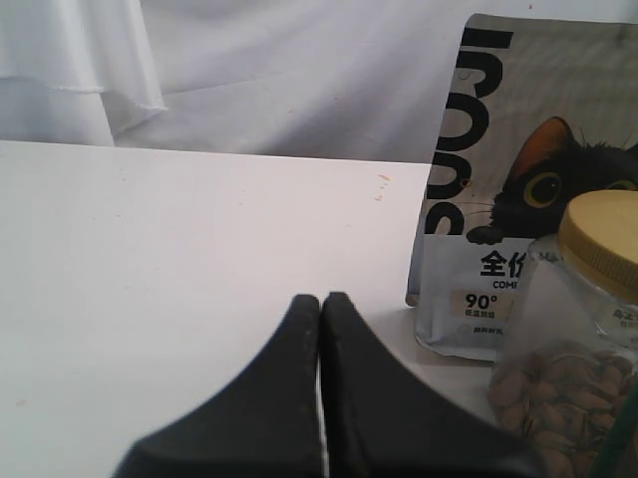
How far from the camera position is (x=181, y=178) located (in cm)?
59.8

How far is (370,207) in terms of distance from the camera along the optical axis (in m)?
0.557

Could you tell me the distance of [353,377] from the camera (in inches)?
3.09

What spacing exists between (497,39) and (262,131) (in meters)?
0.544

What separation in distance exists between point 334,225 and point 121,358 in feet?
0.810

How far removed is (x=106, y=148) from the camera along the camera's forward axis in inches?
26.03

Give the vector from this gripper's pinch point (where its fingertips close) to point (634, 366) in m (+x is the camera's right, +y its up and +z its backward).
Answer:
(0.133, -0.032, -0.091)

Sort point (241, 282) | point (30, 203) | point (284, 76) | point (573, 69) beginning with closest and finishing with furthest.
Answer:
point (573, 69) < point (241, 282) < point (30, 203) < point (284, 76)

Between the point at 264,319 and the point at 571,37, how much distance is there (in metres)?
0.283

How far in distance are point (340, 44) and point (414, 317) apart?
458mm

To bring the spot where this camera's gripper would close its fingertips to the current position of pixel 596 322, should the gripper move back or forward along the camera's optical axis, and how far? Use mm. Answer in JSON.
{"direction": "forward", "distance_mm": 96}

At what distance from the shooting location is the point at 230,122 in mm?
749

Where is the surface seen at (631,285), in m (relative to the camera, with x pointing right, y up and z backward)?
(0.125, -0.027, -0.197)

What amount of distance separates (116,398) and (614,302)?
29.8cm

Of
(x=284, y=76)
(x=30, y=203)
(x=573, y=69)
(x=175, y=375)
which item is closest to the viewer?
(x=573, y=69)

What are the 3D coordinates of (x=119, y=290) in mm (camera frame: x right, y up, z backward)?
(-168, -62, -419)

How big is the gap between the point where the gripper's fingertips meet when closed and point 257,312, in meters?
0.290

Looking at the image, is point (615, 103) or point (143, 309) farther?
point (143, 309)

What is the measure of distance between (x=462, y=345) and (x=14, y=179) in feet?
1.729

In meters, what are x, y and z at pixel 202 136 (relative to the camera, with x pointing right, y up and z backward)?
(-0.176, 0.123, -0.756)

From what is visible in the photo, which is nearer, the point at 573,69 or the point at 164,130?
the point at 573,69

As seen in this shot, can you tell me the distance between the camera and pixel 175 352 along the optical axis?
14.33 inches

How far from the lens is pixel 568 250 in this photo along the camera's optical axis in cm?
22.5

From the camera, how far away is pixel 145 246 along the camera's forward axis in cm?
47.4

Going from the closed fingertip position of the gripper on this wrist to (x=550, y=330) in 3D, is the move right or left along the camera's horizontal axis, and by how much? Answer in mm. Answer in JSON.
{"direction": "right", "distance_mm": 114}

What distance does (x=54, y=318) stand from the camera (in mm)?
389

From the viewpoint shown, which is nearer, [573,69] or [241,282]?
[573,69]
